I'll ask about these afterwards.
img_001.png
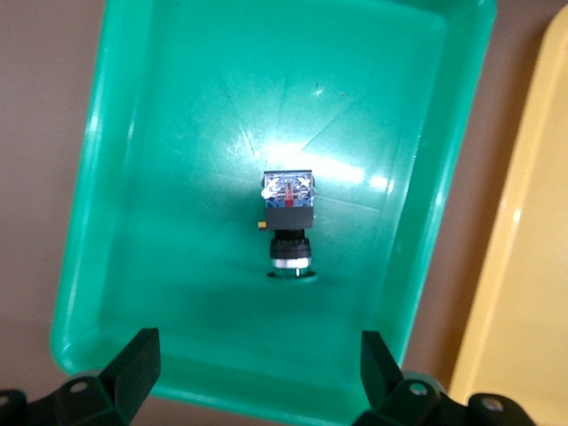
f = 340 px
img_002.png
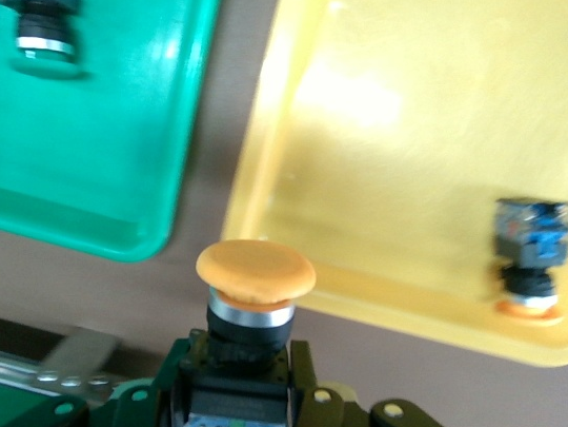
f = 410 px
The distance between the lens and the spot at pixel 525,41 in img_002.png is 25.5 centimeters.
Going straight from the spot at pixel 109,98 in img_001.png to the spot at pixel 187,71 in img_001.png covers 5.8 centimeters.
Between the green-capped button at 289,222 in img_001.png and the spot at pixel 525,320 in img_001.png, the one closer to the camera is the green-capped button at 289,222 in img_001.png.
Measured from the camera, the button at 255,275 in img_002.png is 13.2 centimeters away.
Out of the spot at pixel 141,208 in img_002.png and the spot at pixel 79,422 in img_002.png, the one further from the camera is the spot at pixel 141,208 in img_002.png.
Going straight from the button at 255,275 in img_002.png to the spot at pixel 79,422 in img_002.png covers 6.3 centimeters.
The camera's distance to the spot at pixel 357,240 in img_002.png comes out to 28.6 centimeters.
